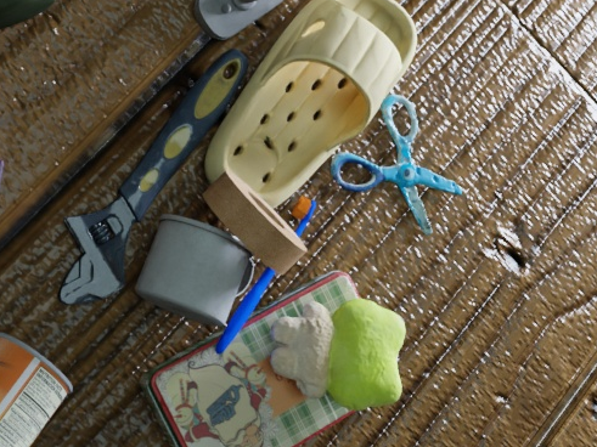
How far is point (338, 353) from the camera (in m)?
0.892
